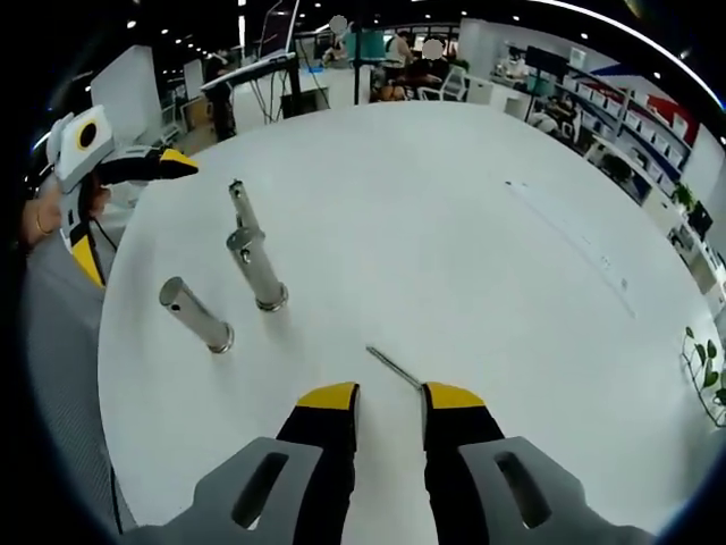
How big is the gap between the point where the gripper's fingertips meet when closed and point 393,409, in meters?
0.017

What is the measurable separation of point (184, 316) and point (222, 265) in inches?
3.89

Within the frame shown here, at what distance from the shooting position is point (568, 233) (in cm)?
23.6

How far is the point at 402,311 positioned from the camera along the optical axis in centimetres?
16.8

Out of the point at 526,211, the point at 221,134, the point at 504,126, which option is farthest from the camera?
the point at 221,134

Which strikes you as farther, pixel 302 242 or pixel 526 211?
pixel 526 211

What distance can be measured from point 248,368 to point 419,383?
112 mm

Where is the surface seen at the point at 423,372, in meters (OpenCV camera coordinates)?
(0.028, 0.061, 0.141)

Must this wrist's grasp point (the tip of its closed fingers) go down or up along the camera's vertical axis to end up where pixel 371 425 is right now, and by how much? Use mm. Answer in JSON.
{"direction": "down", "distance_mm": 24}

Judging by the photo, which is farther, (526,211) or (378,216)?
(526,211)

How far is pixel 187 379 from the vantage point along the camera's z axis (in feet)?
0.404

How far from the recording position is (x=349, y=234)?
0.697 feet

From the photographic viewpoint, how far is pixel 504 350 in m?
0.150

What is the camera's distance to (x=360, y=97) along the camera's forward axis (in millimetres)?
1648

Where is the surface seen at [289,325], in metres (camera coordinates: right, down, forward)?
(-0.062, 0.034, 0.158)

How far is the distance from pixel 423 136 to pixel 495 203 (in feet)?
0.701

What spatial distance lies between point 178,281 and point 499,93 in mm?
3639

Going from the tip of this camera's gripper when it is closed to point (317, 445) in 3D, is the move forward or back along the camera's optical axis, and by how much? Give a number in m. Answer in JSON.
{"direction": "back", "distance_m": 0.064}

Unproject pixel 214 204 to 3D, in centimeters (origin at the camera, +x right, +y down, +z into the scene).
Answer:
(-20.9, -9.2, 24.6)

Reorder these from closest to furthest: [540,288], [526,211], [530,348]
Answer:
[530,348] → [540,288] → [526,211]

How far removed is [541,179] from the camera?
321 millimetres

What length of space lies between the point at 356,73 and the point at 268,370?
1.930m

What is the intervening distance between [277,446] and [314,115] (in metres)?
0.618

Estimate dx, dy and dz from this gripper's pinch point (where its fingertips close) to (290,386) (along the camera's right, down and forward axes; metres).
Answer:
(-0.059, 0.007, 0.007)

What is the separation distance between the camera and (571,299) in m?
0.176

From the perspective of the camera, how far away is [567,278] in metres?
0.191

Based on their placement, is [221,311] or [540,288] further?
[540,288]
